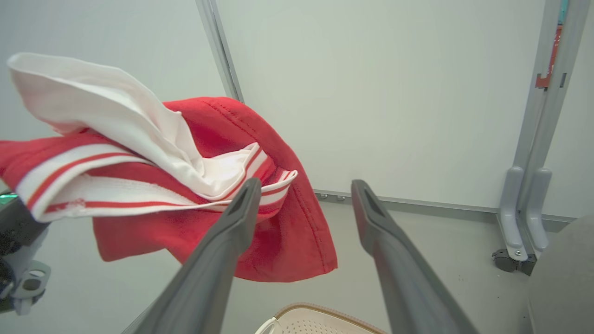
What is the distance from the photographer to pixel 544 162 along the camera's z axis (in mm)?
609

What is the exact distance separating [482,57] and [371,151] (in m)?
0.411

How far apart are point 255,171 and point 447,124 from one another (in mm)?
725

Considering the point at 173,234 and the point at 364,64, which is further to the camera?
the point at 364,64

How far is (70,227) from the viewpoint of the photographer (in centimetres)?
50.1

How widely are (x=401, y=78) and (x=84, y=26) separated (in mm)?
833

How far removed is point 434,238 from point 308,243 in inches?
29.58

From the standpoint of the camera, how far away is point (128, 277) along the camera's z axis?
24.06 inches

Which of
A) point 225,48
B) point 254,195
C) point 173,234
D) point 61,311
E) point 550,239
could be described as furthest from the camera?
point 225,48

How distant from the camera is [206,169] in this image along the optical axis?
0.155 metres

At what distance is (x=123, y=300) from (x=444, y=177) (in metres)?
1.043

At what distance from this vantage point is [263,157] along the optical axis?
17.9cm

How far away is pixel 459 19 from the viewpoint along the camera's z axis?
0.561m

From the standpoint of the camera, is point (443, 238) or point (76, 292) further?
point (443, 238)

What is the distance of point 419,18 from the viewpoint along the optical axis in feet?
1.958

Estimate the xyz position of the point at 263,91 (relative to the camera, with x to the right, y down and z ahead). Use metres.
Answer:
(-0.134, -0.307, 0.924)

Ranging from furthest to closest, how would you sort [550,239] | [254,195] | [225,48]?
1. [225,48]
2. [550,239]
3. [254,195]

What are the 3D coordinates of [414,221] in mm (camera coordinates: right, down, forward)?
(445, 208, 853)

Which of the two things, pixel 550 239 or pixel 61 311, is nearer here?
pixel 61 311

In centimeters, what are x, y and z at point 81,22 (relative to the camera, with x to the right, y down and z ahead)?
(-49.1, -33.1, 49.0)

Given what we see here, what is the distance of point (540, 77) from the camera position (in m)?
0.540

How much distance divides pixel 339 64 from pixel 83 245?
2.840 feet

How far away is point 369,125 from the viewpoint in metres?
0.796
